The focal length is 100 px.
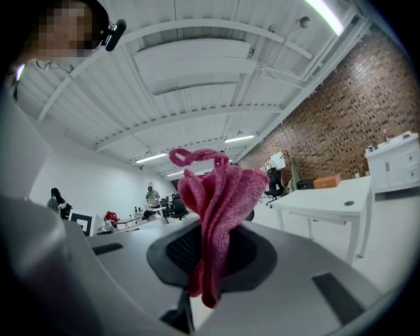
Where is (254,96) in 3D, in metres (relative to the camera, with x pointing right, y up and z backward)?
(1.048, 1.819, -2.070)

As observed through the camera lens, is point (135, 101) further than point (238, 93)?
No

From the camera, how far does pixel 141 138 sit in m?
2.536

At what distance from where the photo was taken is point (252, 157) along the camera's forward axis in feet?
16.415

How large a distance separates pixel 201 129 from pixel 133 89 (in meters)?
2.147

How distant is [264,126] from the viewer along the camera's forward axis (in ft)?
11.750

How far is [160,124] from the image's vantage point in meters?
2.090

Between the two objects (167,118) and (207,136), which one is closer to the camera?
(167,118)

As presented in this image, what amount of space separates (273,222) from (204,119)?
10.052ft

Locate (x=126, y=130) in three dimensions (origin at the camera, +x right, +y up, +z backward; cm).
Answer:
(-222.1, 99.5, -198.1)

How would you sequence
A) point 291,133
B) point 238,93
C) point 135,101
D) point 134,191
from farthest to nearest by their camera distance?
point 134,191 > point 291,133 > point 238,93 > point 135,101

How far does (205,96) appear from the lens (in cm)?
185.5

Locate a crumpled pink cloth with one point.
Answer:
(216, 203)

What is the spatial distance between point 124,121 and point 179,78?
168.7 centimetres

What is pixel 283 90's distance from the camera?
186.5cm

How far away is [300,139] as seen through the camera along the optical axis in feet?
7.156

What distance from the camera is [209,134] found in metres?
3.518

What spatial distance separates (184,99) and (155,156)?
6.964 ft
